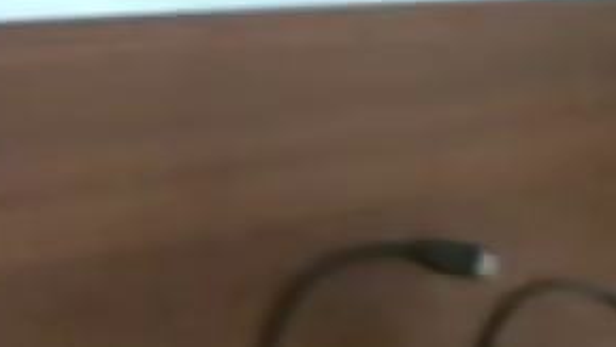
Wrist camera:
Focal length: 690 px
[INFO] pixel (x=497, y=243) range from camera (cm): 44
[INFO] pixel (x=227, y=90) vs pixel (x=79, y=269) farther: pixel (x=227, y=90)
[INFO] pixel (x=188, y=94) observed depth (cm): 43
[INFO] d(pixel (x=227, y=90), pixel (x=79, y=269)) (cm): 15
